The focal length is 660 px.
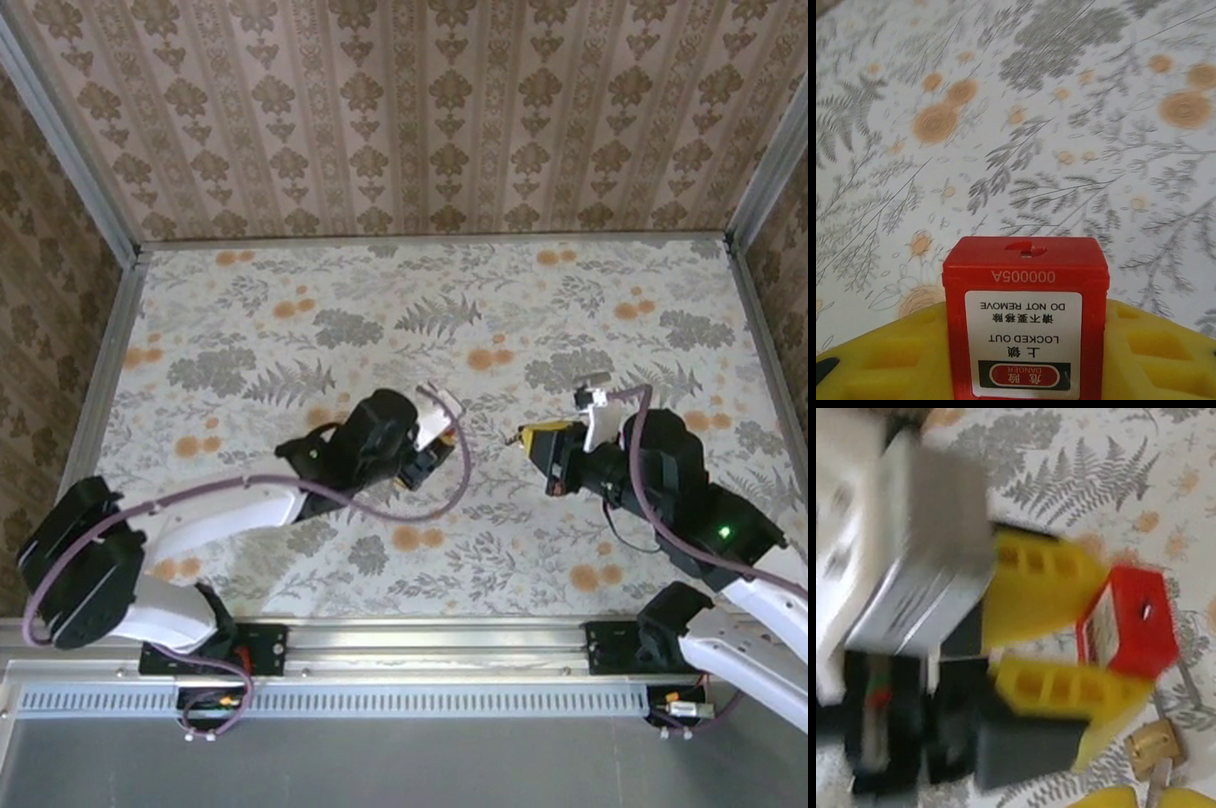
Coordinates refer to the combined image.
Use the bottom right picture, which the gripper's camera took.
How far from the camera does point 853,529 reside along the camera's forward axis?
16.0 cm

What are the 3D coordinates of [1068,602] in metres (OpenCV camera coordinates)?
(0.020, -0.002, 0.252)

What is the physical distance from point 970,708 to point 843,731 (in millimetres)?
45

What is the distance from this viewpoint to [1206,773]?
34.2cm

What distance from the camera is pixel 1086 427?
58.6cm

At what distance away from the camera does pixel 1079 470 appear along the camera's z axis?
55.6 cm

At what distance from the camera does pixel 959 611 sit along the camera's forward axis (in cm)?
17.1

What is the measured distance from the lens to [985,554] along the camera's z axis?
0.534 ft

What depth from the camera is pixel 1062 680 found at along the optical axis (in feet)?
0.720

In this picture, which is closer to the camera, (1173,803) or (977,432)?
(1173,803)

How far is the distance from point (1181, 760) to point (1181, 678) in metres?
0.053

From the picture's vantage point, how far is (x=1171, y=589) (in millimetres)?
424

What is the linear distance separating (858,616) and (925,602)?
16mm

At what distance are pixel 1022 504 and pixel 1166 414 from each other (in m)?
0.147

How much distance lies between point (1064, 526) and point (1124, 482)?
6.0cm

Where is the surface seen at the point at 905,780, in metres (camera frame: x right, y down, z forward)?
(-0.032, 0.052, 0.209)

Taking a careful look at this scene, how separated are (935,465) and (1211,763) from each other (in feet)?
0.812

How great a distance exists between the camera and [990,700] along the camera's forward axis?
8.10 inches

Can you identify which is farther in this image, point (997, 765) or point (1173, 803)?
point (997, 765)

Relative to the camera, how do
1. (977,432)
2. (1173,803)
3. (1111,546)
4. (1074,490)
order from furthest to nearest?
(977,432) > (1074,490) > (1111,546) > (1173,803)

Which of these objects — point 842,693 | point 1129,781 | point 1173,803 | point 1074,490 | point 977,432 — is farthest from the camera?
point 977,432

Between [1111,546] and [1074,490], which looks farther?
[1074,490]

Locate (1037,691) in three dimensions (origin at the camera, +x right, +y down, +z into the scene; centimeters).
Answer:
(0.8, 2.7, 21.7)
